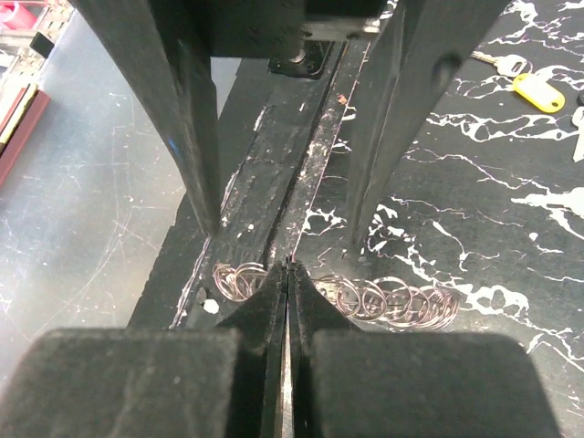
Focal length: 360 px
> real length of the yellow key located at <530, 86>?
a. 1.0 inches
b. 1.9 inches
b.
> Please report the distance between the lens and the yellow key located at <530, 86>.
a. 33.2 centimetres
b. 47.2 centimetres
a.
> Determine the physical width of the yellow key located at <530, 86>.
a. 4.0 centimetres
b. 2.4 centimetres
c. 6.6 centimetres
b.
